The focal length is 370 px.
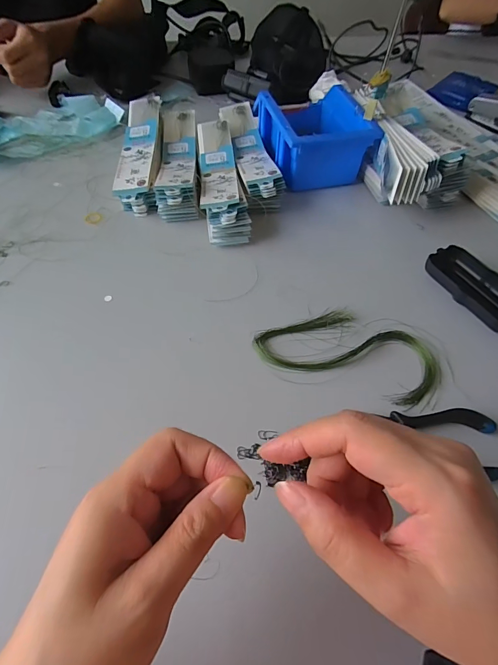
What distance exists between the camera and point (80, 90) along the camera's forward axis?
629mm

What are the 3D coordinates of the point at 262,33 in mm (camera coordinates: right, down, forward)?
(26, -551, 683)

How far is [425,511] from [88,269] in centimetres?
39.9

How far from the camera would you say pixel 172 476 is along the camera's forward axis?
174 mm

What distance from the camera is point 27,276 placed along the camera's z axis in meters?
0.413

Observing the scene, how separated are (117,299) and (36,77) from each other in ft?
1.561

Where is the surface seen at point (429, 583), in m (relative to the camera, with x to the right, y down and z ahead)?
(0.067, 0.093, 0.138)

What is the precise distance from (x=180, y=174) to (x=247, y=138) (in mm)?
137

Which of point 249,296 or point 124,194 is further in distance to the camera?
point 124,194

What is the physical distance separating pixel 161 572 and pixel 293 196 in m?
0.466

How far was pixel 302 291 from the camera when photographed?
1.353 feet

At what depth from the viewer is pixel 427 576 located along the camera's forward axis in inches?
5.49

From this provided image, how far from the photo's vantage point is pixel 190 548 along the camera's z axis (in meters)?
0.154

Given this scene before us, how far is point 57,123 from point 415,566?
2.311ft

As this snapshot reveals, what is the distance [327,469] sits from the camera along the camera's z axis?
0.174 metres

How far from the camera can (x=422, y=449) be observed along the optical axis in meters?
0.149

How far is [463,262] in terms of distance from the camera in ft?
1.389

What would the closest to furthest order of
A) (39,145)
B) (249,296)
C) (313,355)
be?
(313,355) < (249,296) < (39,145)

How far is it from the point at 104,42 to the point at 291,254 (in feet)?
1.654

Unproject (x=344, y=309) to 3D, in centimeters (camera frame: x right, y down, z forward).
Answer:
(10.2, -2.5, 39.3)

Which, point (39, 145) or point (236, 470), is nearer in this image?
point (236, 470)

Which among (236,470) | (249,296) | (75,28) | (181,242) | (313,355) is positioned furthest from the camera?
(75,28)

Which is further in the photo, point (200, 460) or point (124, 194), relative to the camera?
point (124, 194)
